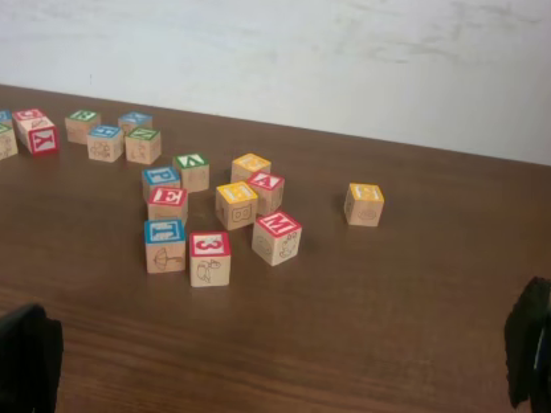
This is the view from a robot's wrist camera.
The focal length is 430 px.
Determine the physical width of the lone yellow cube. Use centimeters. No need to be exact. Answer in JSON. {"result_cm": 4}
Compute the depth of the lone yellow cube in camera coordinates. Use centimeters. No need to be exact. Answer in JSON. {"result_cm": 42}
